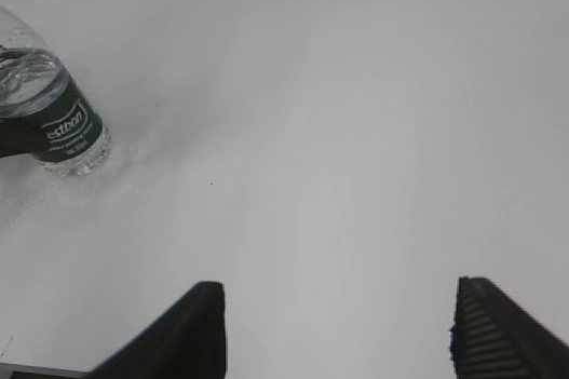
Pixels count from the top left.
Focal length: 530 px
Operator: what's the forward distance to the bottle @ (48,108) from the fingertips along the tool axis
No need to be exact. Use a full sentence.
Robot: Along the gripper's pointing direction, the bottle @ (48,108) lies ahead of the fingertips by 26cm.
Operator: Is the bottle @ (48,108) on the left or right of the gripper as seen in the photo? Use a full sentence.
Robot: Compared with the jaws, the bottle @ (48,108) is off to the left.
